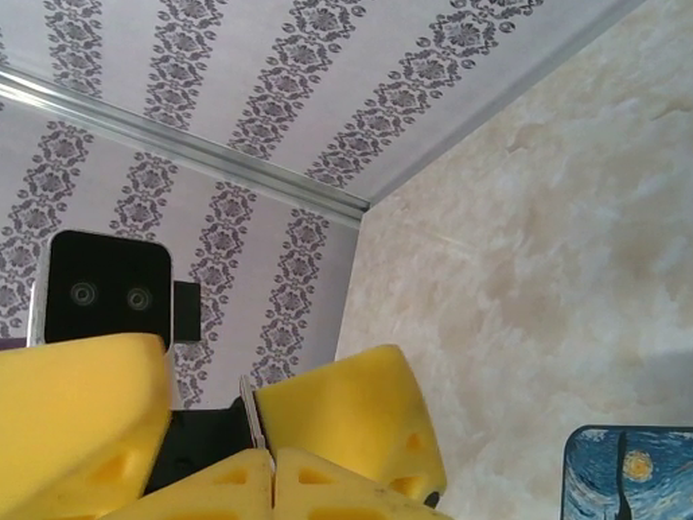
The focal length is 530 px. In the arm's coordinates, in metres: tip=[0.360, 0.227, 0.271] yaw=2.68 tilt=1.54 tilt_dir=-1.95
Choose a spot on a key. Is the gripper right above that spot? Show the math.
Key: at (254, 415)
Going straight down, the gripper lands at: (275, 478)
Gap right in the picture: about -0.036 m
Gap up in the picture: about 0.050 m
Picture right, in the arm's axes = (cos(yaw), sin(yaw)) = (cos(2.68), sin(2.68)) = (-0.895, 0.445)
Picture up, in the arm's axes = (-sin(yaw), cos(yaw)) = (-0.445, -0.895)
Move = gap right * picture right + gap up * picture up = -0.036 * (-0.895, 0.445) + 0.050 * (-0.445, -0.895) = (0.010, -0.061) m
New position = tip + move = (0.360, 0.227) + (0.010, -0.061) = (0.370, 0.166) m
Distance to move = sqrt(0.010^2 + (-0.061)^2) = 0.062 m
Lined up (within 0.02 m)? 0.062 >= 0.02, so no
